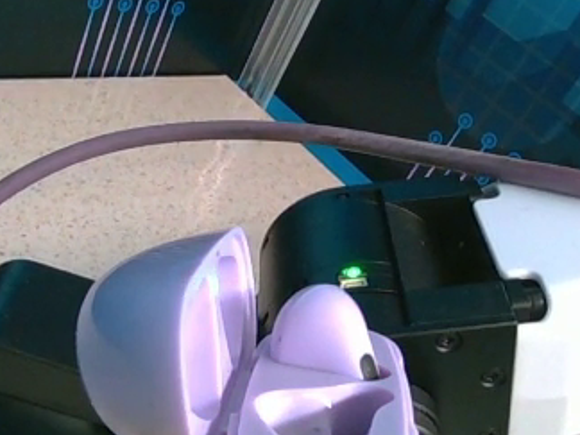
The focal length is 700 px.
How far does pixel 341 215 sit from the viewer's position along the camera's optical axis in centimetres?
19.6

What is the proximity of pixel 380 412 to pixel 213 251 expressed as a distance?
26 mm

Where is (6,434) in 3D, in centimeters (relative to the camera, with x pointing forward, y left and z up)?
(18.9, 7.7, -5.9)

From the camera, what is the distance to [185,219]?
2.102 ft

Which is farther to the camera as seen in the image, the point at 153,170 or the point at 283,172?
the point at 283,172

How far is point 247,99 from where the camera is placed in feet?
2.95

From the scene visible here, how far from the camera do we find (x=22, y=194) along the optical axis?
570mm

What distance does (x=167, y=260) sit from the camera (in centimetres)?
7.7

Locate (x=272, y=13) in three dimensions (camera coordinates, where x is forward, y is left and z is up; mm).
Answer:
(904, 21, 261)

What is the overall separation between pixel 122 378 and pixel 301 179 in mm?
732

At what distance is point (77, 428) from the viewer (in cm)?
19.4

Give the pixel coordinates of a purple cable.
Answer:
[95,153]

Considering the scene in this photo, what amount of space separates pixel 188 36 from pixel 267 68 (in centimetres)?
13.5

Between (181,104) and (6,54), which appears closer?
(6,54)

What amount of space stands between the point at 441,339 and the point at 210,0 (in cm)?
72.9

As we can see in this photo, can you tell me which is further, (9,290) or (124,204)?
(124,204)

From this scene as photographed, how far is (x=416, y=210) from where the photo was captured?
0.648 ft

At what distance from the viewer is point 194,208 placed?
660 millimetres
